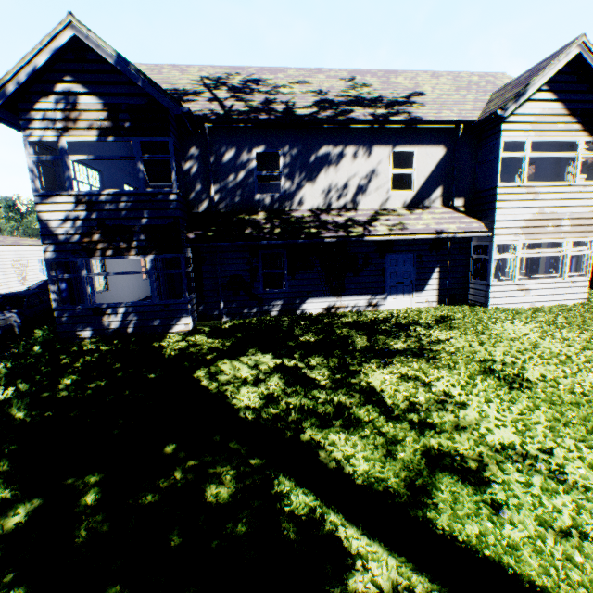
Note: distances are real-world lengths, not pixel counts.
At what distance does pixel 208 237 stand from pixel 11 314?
866 cm

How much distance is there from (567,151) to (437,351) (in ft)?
35.5

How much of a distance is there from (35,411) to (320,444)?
5.54 metres

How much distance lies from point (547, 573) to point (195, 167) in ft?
39.2

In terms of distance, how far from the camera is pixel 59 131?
28.4 ft

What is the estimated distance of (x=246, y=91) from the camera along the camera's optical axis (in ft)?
39.2

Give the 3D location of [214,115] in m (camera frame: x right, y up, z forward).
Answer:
(-2.77, 6.12, 10.02)

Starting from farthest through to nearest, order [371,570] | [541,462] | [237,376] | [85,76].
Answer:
[85,76] > [237,376] > [541,462] > [371,570]

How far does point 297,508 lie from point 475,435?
10.6 feet

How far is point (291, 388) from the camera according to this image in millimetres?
6336

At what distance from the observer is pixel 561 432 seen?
4.98 m

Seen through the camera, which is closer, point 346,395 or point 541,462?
point 541,462

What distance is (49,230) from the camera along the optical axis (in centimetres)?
905

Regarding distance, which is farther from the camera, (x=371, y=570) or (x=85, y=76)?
(x=85, y=76)

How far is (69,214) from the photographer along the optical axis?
905 centimetres

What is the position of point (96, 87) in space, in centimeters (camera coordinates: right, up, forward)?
(-578, 605, 859)

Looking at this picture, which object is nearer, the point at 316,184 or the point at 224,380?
the point at 224,380

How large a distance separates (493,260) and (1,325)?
18.4 metres

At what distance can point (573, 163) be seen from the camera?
11.7m

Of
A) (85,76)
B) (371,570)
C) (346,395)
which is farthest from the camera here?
(85,76)

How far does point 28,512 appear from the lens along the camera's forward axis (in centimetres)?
369

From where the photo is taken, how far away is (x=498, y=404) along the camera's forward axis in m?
5.73

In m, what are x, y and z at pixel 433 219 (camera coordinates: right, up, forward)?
(5.00, 2.83, 10.85)
